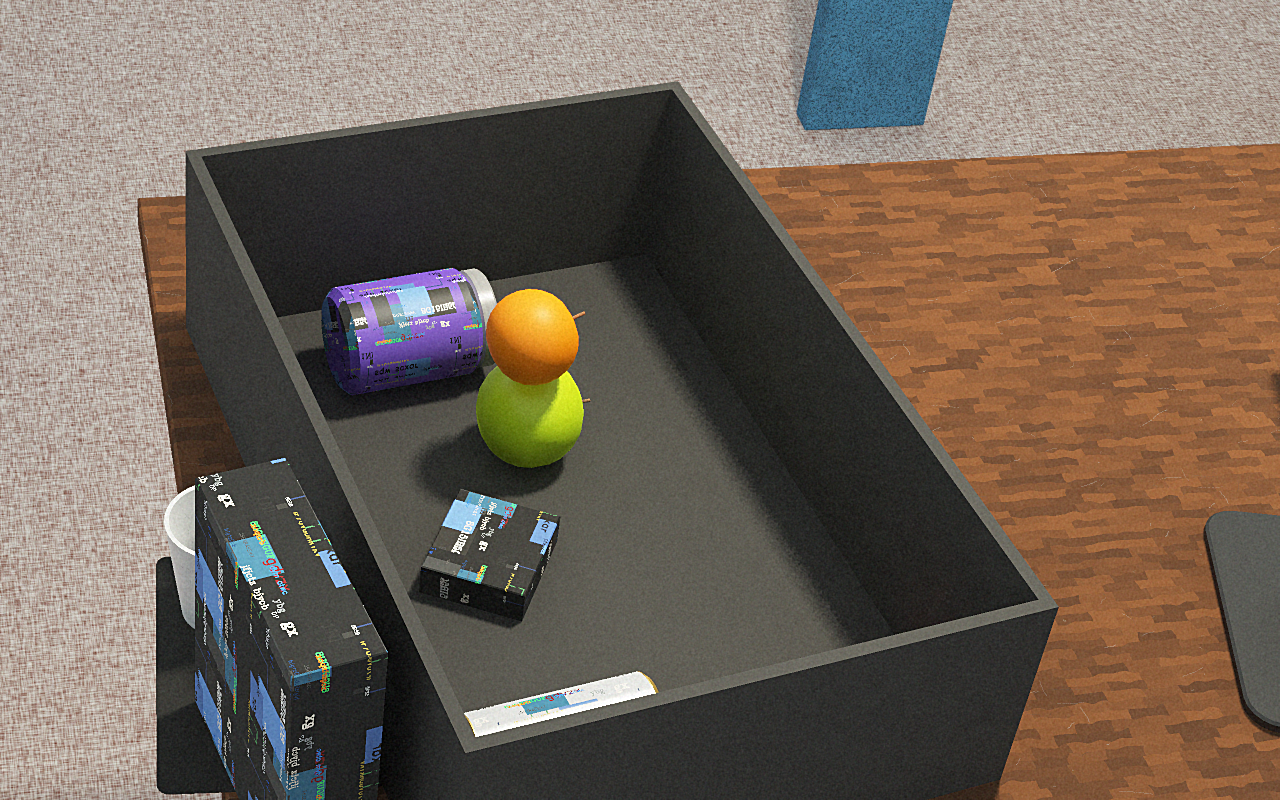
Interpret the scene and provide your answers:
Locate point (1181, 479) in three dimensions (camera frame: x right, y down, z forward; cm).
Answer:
(42.5, 6.2, 189.1)

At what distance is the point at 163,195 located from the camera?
11.483 ft

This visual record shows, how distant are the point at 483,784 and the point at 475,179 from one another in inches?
24.77

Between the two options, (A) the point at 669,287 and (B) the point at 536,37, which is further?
(B) the point at 536,37

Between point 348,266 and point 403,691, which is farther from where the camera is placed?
point 348,266

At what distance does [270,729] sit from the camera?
142.7 centimetres

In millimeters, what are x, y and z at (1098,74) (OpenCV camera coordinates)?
(772, -548, 4054)

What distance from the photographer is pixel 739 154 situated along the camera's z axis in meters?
3.75

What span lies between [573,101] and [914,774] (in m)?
0.61

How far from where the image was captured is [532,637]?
1.68 metres

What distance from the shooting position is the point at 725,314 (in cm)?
189.2

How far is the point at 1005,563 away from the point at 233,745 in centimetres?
50.8

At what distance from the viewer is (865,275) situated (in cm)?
203.9

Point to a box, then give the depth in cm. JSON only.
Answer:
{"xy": [282, 644], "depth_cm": 137.3}

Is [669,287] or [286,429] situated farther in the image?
[669,287]

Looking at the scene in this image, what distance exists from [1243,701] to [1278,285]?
51.6 centimetres

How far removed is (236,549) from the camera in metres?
1.43

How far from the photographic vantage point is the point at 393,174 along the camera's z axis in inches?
72.95
